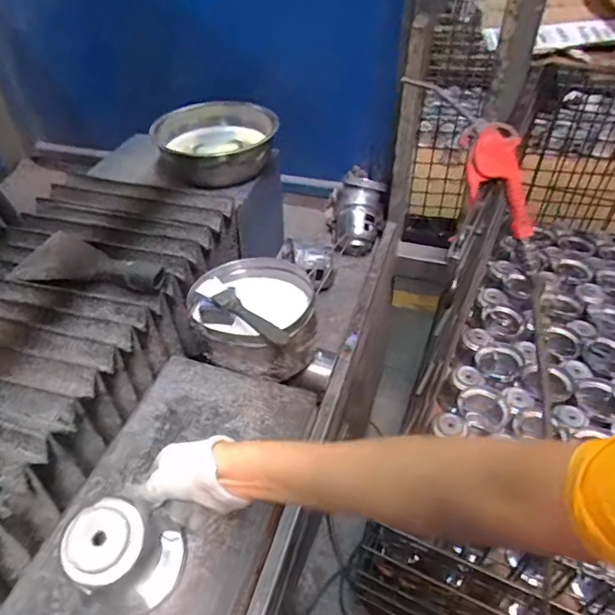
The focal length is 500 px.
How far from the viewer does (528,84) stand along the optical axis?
734 millimetres

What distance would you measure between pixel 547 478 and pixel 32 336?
0.489 metres

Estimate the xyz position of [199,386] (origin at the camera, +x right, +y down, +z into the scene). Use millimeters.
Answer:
(-124, 91, 568)

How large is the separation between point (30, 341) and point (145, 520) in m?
0.250

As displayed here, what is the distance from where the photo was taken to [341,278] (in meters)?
0.870

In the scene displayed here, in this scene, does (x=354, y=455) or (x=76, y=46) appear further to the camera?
(x=76, y=46)

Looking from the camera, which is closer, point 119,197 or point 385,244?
point 119,197

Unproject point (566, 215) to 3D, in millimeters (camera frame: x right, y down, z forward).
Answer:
(743, -262, 1491)

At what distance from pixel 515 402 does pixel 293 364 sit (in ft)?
1.683

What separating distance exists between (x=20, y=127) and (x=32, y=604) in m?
1.021

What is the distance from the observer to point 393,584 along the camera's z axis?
866 mm

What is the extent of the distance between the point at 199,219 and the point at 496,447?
1.531ft

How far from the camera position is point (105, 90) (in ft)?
3.570

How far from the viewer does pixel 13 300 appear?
556 mm

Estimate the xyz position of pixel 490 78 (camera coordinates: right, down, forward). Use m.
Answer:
(0.255, -0.319, 0.732)

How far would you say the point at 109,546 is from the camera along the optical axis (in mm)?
358

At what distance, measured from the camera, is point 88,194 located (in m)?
0.707

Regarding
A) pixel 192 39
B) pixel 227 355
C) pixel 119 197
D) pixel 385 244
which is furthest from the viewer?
pixel 192 39

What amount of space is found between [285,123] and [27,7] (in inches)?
20.71

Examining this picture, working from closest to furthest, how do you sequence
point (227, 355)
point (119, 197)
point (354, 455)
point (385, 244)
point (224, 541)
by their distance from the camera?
1. point (354, 455)
2. point (224, 541)
3. point (227, 355)
4. point (119, 197)
5. point (385, 244)

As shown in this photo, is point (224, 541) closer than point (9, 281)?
Yes

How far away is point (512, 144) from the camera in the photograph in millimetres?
532

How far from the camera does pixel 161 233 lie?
645 mm
